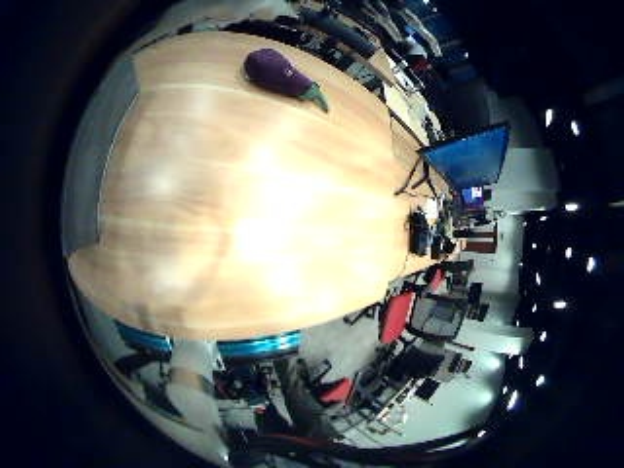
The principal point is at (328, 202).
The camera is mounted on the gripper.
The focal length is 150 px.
The stand at column 426, row 174 vs the light wooden table at column 244, row 215: how much deeper into the scene is the first?
Options: 122cm | 57cm | 26cm
57cm
Please report the distance between the lens and pixel column 424, row 219.
Options: 19cm | 63cm | 34cm | 115cm
63cm
Can you see whether pixel column 233, row 314 or pixel column 355, row 172 is farther from the camera?
Options: pixel column 355, row 172 | pixel column 233, row 314
pixel column 355, row 172
